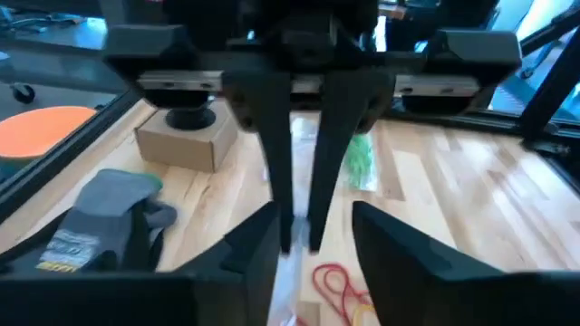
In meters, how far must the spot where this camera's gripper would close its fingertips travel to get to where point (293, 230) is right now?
0.020

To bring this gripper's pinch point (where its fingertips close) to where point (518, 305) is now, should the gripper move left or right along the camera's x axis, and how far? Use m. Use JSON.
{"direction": "right", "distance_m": 0.020}

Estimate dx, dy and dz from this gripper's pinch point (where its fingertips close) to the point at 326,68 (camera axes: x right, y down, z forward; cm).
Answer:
(0.6, -6.4, 2.7)

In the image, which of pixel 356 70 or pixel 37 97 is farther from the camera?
pixel 37 97

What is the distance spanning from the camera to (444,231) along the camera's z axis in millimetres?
358

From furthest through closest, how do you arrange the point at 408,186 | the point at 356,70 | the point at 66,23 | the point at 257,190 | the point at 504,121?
the point at 66,23 > the point at 504,121 > the point at 408,186 > the point at 257,190 > the point at 356,70

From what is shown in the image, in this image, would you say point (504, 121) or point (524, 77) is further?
point (524, 77)

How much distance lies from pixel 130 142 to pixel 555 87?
696 millimetres

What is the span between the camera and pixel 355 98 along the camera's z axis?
0.128 m

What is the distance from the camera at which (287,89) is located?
12.5 cm

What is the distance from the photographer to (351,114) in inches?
5.08

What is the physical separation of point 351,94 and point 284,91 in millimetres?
29

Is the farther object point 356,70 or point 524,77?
point 524,77

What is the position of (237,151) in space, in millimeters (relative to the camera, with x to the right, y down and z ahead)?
(-81, -21, 442)

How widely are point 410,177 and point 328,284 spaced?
0.228 metres

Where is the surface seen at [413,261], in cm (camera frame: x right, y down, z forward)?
(2.7, 2.1, 6.4)

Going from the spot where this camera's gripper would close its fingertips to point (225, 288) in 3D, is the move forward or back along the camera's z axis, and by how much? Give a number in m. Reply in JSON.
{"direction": "back", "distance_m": 0.065}

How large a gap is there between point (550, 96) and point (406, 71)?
542 millimetres

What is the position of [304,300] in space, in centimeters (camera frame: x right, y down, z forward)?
(1.2, 12.6, 27.3)

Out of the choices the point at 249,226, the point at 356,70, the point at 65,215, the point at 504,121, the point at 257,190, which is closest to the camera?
the point at 249,226

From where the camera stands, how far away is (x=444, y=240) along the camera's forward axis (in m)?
0.346

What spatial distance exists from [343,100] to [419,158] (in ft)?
1.293

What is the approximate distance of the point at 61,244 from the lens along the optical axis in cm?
27.3

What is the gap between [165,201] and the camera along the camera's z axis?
1.147 ft

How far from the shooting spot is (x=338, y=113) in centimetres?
13.0

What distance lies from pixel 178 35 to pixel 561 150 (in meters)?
0.715

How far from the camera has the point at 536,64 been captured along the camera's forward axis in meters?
3.214
